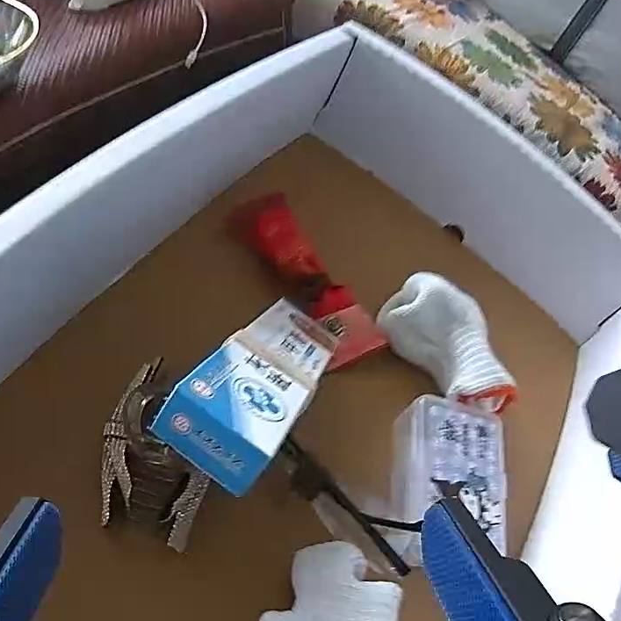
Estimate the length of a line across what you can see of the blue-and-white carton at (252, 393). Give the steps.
Physical size ~ 4.2 cm
Endpoints: (206, 358), (293, 424)
Size in pixels = sqrt((293 - 206)**2 + (424 - 358)**2) = 109 px
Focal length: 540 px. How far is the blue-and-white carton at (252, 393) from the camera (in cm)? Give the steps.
Depth = focal length * physical size / size in pixels = 540 * 4.2 / 109 = 20.8 cm
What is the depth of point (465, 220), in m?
0.388
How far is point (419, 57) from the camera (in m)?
0.777
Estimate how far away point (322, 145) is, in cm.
41.4
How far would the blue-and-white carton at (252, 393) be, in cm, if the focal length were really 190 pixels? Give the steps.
Depth = focal length * physical size / size in pixels = 190 * 4.2 / 109 = 7.3 cm
